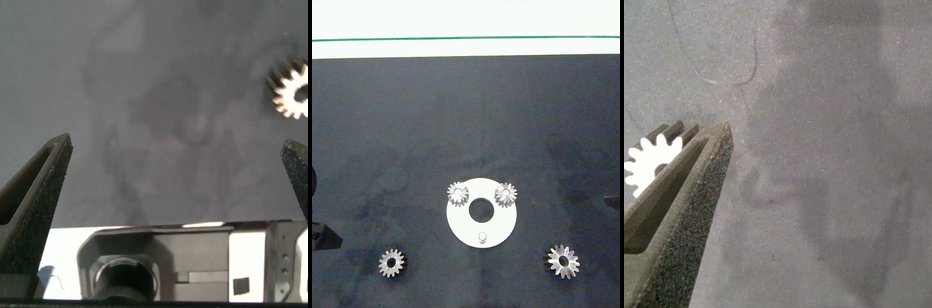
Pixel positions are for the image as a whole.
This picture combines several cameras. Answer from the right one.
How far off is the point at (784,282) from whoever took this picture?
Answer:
about 29.5 cm
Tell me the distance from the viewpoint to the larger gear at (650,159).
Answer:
about 24.0 cm
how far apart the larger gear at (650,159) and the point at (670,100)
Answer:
about 4.1 cm
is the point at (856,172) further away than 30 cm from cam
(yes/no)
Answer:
no
